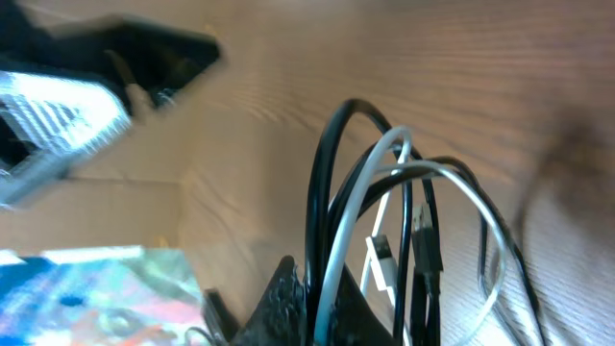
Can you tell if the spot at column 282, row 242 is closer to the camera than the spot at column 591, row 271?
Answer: no
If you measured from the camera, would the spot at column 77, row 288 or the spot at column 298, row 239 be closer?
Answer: spot at column 298, row 239
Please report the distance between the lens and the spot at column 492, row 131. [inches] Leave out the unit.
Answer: 8.9
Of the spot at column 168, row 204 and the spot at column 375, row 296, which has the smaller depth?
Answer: spot at column 375, row 296
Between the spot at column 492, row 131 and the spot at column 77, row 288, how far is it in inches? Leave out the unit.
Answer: 42.5
